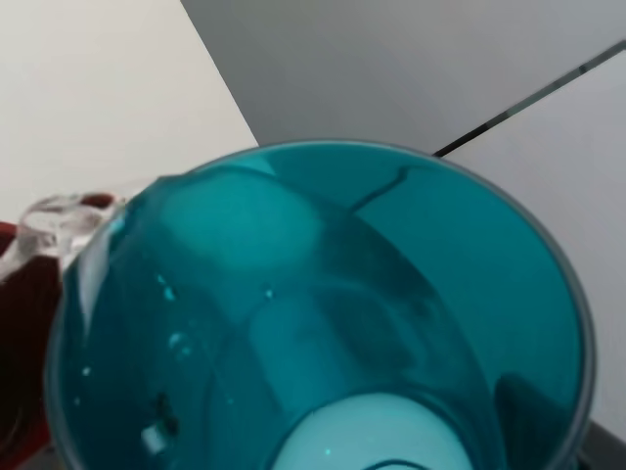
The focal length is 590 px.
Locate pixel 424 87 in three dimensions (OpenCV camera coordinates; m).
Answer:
(0.078, -0.106, 0.426)

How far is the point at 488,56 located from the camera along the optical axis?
15.38 inches

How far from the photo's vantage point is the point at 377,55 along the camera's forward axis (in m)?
0.442

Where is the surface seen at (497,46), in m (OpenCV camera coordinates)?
(0.117, -0.122, 0.385)

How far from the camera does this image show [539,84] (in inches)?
14.78

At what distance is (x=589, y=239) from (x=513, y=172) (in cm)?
6.3

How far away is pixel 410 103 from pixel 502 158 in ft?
0.266

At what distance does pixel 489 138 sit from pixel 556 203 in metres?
0.060

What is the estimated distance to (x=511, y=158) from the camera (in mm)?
393

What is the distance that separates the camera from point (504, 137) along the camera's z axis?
1.290 feet

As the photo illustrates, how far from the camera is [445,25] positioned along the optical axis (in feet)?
1.321

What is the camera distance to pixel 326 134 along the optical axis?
49.4cm

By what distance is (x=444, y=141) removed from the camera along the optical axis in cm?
42.8

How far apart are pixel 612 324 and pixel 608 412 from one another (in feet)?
0.204

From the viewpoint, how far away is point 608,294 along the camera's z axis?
0.374 m

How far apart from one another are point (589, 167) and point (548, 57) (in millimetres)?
72

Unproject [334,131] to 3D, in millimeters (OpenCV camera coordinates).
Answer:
(16, -86, 488)

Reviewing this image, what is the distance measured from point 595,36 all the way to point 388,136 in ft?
0.514
